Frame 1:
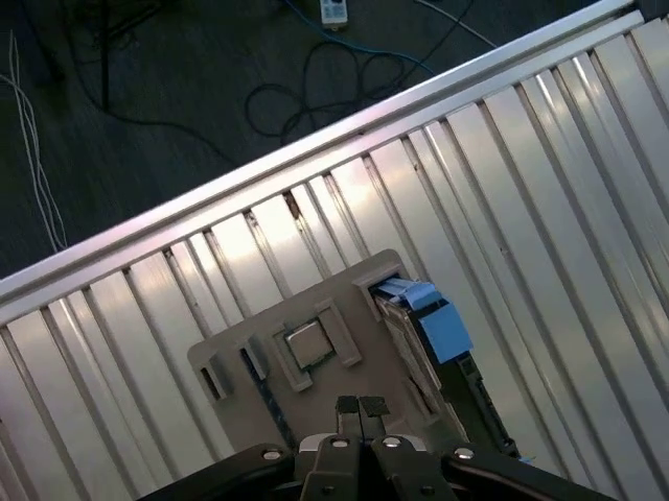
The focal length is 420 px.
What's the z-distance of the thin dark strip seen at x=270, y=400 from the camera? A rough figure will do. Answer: About 35 centimeters.
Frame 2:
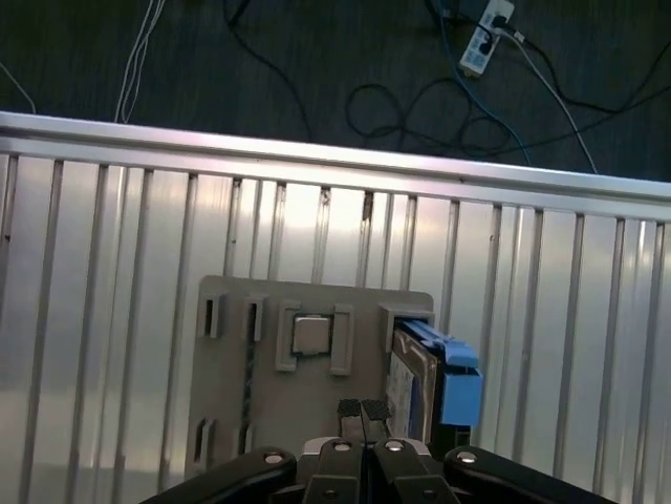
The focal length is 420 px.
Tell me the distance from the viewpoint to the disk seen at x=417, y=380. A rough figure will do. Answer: About 25 centimeters.
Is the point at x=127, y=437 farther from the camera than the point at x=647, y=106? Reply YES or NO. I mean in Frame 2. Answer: NO.
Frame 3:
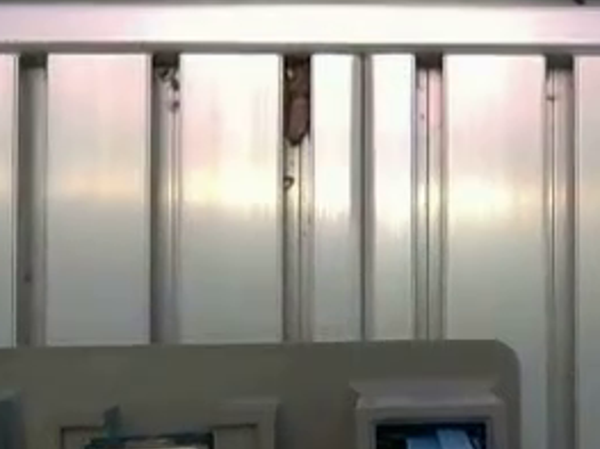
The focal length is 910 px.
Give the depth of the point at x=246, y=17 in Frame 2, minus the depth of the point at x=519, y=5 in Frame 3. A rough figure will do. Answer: 94 centimeters.
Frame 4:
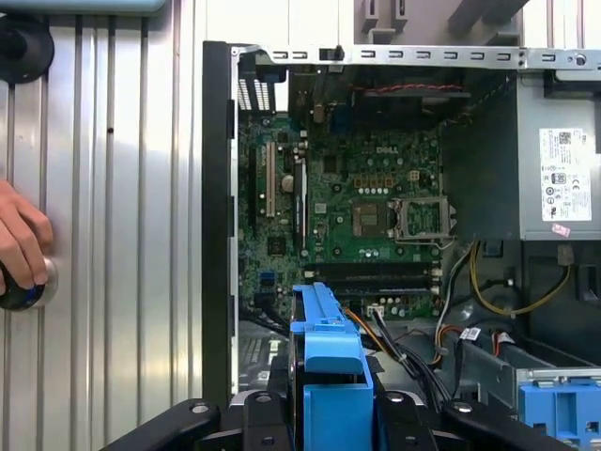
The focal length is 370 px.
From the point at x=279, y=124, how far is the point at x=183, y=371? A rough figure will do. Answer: About 32 centimeters.
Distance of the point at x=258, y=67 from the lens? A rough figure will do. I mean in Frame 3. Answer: About 28 centimeters.
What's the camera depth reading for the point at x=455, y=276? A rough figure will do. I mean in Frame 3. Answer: About 27 centimeters.
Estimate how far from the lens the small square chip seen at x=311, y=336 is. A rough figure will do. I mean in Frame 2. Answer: About 36 centimeters.
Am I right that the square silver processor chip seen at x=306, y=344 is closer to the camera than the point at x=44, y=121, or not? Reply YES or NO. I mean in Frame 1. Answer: YES.
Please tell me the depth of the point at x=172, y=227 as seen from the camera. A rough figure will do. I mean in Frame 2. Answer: About 37 centimeters.
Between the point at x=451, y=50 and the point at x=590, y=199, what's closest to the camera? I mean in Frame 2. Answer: The point at x=590, y=199.
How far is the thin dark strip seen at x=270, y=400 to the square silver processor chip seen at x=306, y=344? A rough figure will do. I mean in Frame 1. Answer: About 6 centimeters.
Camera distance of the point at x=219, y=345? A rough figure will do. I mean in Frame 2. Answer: About 36 centimeters.
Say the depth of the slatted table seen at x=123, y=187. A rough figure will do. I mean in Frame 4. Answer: About 45 centimeters.
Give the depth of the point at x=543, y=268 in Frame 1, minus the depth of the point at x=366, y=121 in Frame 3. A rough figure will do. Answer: 11 centimeters.
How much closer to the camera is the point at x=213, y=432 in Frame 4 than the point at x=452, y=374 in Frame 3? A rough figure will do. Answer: 15 centimeters.
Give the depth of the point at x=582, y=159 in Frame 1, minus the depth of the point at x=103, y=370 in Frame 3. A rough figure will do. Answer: 12 centimeters.
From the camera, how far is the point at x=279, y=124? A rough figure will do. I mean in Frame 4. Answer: About 44 centimeters.
